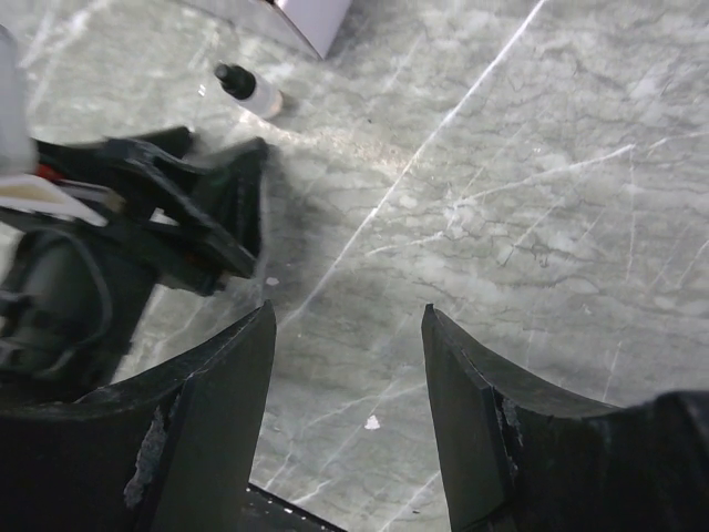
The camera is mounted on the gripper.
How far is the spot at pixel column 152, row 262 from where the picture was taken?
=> 18.4 centimetres.
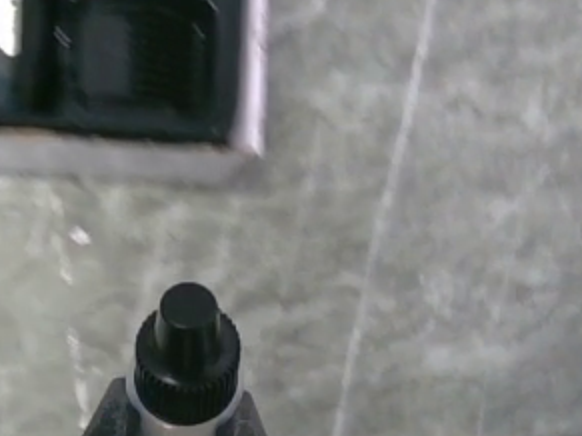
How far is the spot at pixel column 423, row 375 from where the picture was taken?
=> 39.1 centimetres.
